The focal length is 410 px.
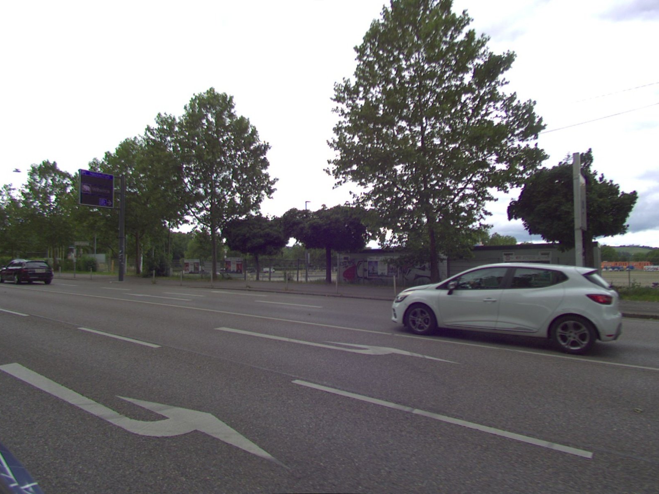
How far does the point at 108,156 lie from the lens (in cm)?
3601

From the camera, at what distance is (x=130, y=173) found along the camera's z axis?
113ft

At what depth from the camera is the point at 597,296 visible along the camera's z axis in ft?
21.0

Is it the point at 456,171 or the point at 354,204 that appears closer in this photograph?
the point at 456,171

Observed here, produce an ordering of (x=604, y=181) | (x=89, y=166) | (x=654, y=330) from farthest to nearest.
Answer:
(x=89, y=166) > (x=604, y=181) > (x=654, y=330)

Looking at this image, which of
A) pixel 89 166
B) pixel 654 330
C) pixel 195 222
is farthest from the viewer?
pixel 89 166

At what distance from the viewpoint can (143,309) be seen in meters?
11.1

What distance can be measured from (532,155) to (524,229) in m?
3.33

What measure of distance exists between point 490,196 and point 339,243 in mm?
8725

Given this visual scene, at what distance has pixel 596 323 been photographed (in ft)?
20.9

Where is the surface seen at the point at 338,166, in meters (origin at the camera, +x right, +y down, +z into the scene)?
(0.42, -3.75, 19.79)

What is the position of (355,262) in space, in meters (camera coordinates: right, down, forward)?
(1.50, 0.91, 24.31)

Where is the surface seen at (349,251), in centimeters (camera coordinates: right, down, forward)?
(121, 27, 2442)

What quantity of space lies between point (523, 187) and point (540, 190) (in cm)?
66

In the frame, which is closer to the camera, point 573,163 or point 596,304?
point 596,304

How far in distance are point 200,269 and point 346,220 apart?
15113 mm

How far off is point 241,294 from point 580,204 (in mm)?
14127

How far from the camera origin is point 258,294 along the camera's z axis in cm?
1867

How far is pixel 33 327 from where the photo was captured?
816cm

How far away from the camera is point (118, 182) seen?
3397 centimetres

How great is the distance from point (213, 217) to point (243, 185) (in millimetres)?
3100

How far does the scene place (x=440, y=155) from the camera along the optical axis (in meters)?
17.2

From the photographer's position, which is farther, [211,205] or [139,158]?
[139,158]
